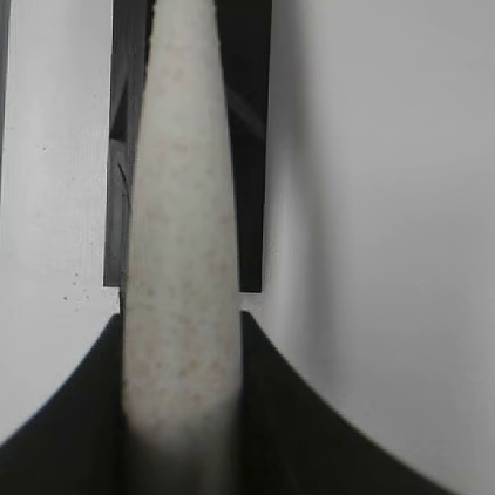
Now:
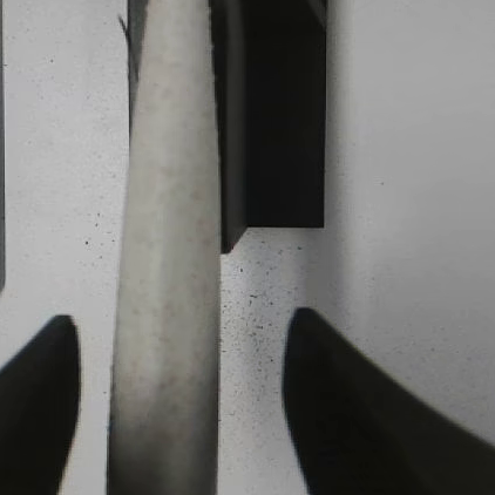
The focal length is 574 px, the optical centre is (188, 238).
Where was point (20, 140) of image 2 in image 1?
[13, 211]
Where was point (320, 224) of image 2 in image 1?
[259, 290]
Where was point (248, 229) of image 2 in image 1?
hidden
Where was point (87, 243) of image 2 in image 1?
[65, 299]
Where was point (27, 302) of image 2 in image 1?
[10, 348]
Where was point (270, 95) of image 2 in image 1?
hidden
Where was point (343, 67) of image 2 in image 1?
[277, 167]
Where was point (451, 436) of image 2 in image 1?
on the gripper
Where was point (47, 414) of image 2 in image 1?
on the gripper
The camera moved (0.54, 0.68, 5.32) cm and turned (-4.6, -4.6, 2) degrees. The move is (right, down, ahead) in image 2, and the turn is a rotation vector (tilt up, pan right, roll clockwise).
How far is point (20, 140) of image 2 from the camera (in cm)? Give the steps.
Same point in image 1: (13, 211)
Lens distortion: small
Corrected for the turn = (13, 211) rotated by (4.6, 4.6, -2) degrees = (60, 171)
Disparity in x = 60 - 20 = 40 px
Pixels from centre = 60 - 188 = -128 px
Depth = (focal length * move right - pixels from centre * move ahead) / disparity = (574 * 0.54 - (-128) * 5.32) / 40 = (309.96 - (-680.96)) / 40 = 990.92 / 40 = 24.8 cm
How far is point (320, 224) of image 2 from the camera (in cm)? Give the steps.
Same point in image 1: (259, 290)
Lens distortion: small
Corrected for the turn = (259, 290) rotated by (4.6, 4.6, -2) degrees = (307, 241)
Disparity in y = 241 - 224 = 17 px
Pixels from centre = 241 - 238 = 3 px
Depth = (focal length * move down - pixels from centre * move ahead) / disparity = (574 * 0.68 - 3 * 5.32) / 17 = (390.32 - 15.96) / 17 = 374.36 / 17 = 22.0 cm
